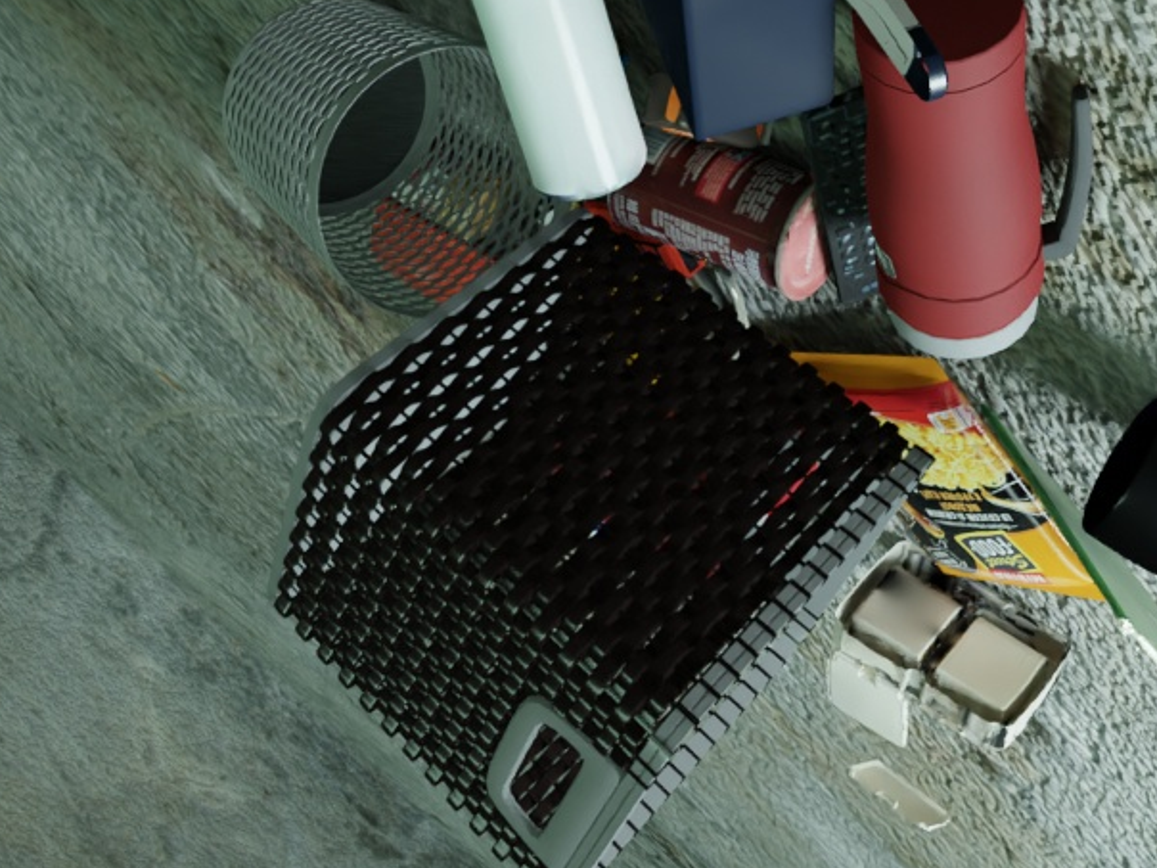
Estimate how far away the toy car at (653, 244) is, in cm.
108.0
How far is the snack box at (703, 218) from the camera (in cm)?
98.7
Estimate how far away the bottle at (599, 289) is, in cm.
115.6
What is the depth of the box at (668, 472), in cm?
119.5
